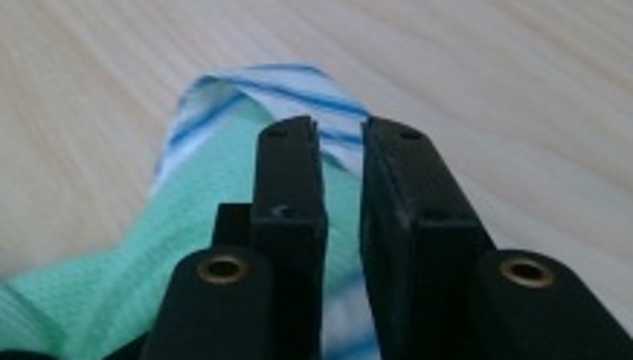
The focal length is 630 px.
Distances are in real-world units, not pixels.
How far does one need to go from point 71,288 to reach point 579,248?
0.460 feet

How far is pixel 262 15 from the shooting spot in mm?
216

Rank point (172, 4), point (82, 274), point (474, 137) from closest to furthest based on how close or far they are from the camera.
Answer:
point (82, 274), point (474, 137), point (172, 4)

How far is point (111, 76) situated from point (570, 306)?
0.18 metres

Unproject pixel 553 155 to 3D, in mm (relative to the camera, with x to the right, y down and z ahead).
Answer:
(71, -8, 194)

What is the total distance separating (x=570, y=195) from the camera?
0.621 ft

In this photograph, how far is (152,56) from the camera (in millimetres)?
210

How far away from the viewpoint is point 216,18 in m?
0.22

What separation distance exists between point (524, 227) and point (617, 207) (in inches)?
1.10

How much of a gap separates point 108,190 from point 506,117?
12.5cm

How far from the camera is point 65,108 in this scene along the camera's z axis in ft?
0.66

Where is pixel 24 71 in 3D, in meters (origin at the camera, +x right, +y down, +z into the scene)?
(-0.100, -0.037, 0.208)

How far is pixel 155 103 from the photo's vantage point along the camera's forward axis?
20.2 centimetres

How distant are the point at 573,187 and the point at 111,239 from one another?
13.6cm

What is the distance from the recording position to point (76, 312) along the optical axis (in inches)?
6.62

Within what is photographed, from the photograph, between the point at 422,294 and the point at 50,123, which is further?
the point at 50,123

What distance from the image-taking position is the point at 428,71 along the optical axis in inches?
8.13

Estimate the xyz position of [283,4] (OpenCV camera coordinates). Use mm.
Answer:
(-12, -62, 218)

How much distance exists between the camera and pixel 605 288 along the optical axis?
0.586 feet

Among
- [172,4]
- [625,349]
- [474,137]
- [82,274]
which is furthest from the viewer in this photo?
[172,4]

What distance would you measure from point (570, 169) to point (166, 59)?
0.434 ft

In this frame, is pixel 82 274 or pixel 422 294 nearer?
pixel 422 294

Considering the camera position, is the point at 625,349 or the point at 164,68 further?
the point at 164,68
